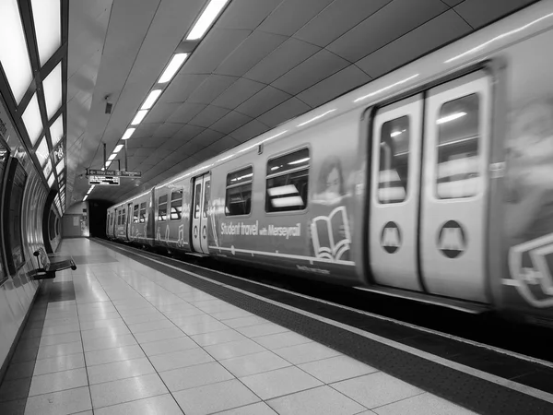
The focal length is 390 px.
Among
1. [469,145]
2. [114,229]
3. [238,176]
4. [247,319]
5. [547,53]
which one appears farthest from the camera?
[114,229]

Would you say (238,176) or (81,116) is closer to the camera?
(238,176)

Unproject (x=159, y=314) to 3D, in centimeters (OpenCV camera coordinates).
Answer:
(-152, 140, 511)

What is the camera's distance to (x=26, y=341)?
400 cm

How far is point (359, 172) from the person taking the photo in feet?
14.5

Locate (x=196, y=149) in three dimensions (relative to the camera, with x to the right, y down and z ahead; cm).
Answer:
(-371, -268, 1822)

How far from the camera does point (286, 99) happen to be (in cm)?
1110

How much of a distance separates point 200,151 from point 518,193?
16690 millimetres

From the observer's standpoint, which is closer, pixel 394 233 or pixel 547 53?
pixel 547 53

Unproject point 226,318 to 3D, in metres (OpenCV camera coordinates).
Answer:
(-0.61, 1.36, 4.79)

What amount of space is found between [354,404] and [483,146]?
2248 millimetres

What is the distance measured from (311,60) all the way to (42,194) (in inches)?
360

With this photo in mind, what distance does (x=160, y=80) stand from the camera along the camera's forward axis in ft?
29.1

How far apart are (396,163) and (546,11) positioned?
1711 mm

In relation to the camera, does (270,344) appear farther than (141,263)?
No

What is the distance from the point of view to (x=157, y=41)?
22.3 ft

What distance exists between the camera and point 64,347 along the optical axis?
3.82 metres

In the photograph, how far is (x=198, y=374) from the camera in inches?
122

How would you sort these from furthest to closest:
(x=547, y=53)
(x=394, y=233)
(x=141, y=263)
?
(x=141, y=263), (x=394, y=233), (x=547, y=53)

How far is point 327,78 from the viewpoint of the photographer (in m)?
9.69

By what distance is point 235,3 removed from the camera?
6.73 m

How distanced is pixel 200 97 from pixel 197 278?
230 inches

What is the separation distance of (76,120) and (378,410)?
1001 centimetres
